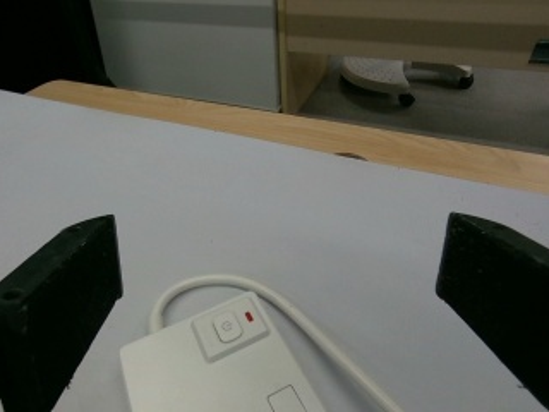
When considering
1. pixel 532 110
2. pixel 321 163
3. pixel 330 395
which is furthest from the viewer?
pixel 532 110

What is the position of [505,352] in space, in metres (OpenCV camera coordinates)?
(0.048, 0.031, 0.082)

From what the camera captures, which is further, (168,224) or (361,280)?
(168,224)

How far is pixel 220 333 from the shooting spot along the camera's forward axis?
7.95 inches

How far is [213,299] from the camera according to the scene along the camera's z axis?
0.821ft

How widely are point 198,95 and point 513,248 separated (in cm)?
161.3

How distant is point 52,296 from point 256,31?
142.6 centimetres

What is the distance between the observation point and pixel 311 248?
28.2cm

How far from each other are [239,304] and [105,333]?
3.65 inches

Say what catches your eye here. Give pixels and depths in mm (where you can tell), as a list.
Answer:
- white cord [287, 309]
- rocker switch [229, 328]: 204 mm

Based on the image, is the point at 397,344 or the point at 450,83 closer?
the point at 397,344

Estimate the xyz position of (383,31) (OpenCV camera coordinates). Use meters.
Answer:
(0.355, -0.572, 1.250)

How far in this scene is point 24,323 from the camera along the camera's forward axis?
5.7 centimetres

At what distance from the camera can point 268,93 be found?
1480mm

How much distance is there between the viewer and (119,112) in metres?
0.50

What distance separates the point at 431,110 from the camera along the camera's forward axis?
64.06 inches

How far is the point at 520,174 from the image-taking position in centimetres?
37.1

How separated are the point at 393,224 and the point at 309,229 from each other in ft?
0.21
